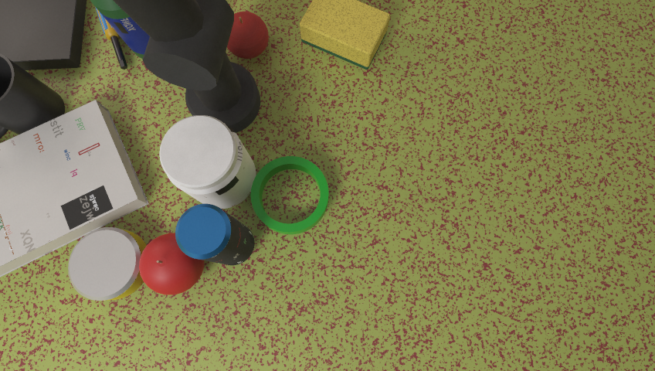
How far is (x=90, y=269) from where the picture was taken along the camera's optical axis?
18.51 inches

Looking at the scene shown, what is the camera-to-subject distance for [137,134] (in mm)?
547

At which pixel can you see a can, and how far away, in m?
[213,236], 0.380 m

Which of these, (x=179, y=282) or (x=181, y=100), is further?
(x=181, y=100)

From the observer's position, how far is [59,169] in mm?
502

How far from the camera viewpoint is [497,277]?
0.50 meters

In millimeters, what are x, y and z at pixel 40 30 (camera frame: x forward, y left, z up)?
(558, 395, 213)

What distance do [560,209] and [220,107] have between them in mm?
452

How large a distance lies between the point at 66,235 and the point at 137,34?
0.26m

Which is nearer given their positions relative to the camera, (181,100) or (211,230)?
(211,230)

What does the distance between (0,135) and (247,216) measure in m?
0.34

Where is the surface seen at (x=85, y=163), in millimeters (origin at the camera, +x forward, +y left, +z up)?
(504, 301, 27)

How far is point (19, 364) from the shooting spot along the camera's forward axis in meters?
0.48

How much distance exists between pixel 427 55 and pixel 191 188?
37.2 cm

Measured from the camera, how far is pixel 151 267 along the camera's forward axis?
0.44 m

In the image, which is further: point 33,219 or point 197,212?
point 33,219

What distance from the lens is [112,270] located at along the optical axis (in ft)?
1.54

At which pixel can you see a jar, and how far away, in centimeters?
(208, 161), 42.1 centimeters

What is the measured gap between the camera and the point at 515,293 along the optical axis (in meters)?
0.50
